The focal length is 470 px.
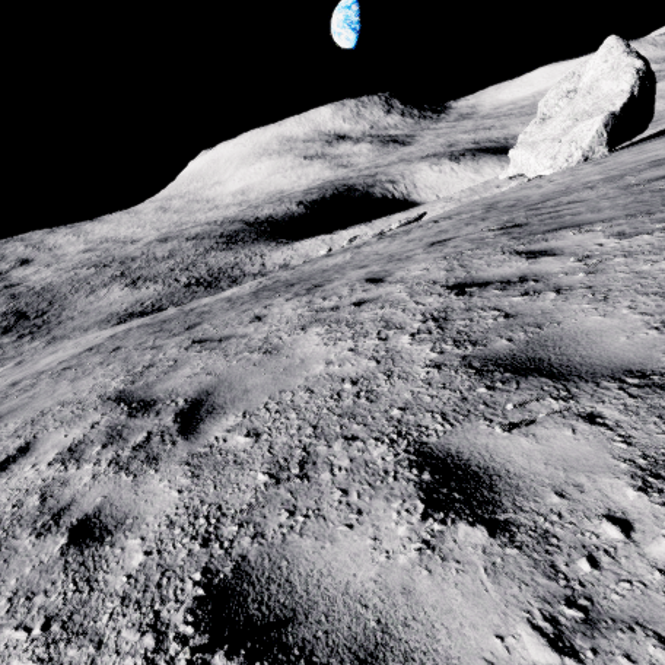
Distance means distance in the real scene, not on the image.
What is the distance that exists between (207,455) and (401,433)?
127 centimetres

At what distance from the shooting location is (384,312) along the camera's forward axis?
5.04 m

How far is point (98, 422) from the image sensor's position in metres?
4.41

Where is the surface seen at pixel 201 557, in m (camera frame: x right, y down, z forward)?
(-0.59, 1.01, 2.05)

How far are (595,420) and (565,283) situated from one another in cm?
227

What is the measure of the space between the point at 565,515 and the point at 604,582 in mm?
302

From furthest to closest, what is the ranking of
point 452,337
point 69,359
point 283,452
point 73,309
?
1. point 73,309
2. point 69,359
3. point 452,337
4. point 283,452

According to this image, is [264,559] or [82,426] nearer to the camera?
[264,559]

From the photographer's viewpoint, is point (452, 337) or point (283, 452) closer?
point (283, 452)

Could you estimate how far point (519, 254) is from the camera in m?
5.72

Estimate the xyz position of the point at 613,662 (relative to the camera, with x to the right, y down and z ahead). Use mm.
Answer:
(719, 860, 1313)

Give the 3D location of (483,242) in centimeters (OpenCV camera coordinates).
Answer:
(220, -134, 724)

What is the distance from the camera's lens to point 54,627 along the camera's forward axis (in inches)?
73.1

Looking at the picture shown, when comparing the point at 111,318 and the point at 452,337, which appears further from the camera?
the point at 111,318

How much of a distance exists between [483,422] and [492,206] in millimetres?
16292

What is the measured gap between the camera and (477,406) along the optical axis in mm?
2707

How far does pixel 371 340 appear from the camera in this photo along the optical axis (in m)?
4.26

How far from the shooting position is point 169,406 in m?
4.22

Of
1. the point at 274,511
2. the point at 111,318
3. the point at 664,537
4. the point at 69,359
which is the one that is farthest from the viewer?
the point at 111,318

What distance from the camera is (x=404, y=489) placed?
218 centimetres

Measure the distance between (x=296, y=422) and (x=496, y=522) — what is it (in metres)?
1.51

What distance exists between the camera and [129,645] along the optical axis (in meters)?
1.68

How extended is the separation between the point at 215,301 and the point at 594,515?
14.6 meters
